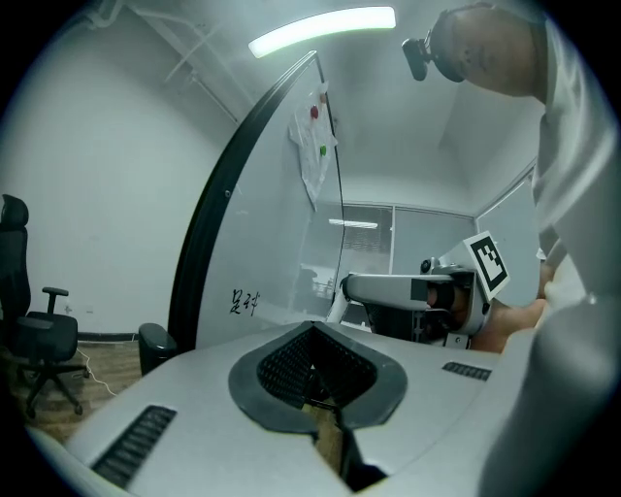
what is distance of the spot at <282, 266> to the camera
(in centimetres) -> About 23.0 centimetres.
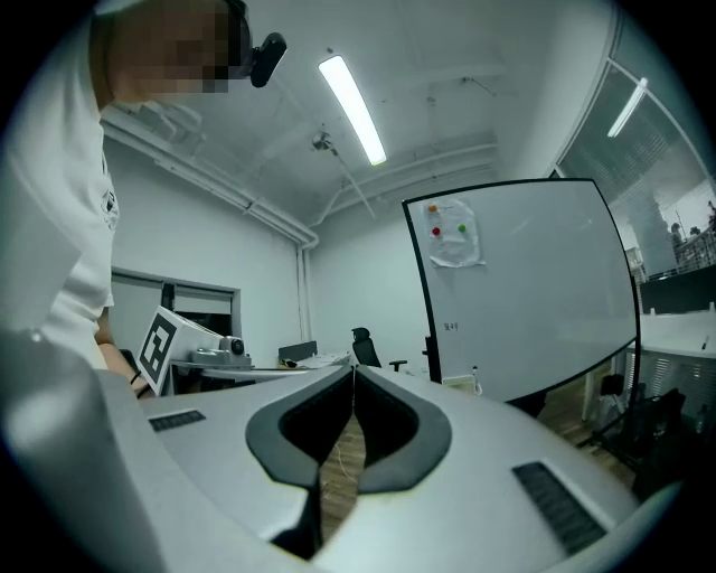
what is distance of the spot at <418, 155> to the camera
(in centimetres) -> About 229.2 centimetres.
